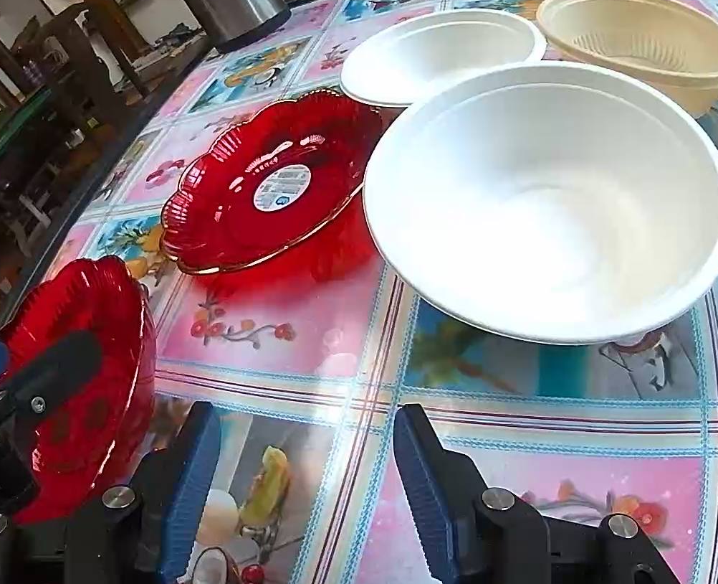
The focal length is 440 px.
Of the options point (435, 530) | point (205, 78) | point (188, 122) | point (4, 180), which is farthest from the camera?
point (4, 180)

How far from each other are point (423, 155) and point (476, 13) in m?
0.16

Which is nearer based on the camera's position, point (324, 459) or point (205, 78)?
point (324, 459)

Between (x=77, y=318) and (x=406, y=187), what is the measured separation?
23.5 cm

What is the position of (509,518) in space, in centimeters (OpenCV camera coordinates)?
(2.8, 4.0, 6.9)

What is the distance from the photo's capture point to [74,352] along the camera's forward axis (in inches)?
4.91

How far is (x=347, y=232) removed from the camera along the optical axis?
242 mm

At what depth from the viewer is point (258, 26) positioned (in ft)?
1.70

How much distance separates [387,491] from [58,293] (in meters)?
0.25

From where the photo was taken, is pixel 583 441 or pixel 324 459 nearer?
pixel 583 441

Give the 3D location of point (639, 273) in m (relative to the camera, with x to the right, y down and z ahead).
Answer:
(0.124, -0.009, 0.166)

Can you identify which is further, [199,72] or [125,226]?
[199,72]

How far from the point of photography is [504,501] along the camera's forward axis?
0.241 ft

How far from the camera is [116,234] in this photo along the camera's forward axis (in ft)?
1.12

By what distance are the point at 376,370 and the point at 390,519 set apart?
6.4 cm

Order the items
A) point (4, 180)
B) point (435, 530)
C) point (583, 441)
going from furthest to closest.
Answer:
point (4, 180)
point (583, 441)
point (435, 530)

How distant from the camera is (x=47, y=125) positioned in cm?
137.0

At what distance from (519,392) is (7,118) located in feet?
11.91

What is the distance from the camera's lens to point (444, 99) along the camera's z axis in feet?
0.64

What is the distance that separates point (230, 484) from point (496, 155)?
0.659 ft

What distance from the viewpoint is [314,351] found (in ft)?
0.67

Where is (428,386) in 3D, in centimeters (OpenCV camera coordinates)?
(2.9, 3.8, 17.6)

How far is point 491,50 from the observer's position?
0.877ft
